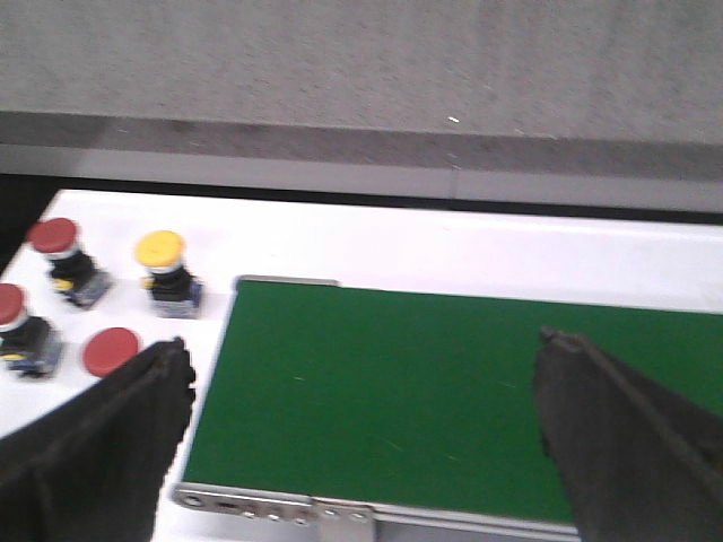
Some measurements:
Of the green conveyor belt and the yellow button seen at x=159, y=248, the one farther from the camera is the yellow button.
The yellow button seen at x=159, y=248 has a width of 3.5 centimeters.
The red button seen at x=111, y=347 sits 36.6 centimeters from the camera.
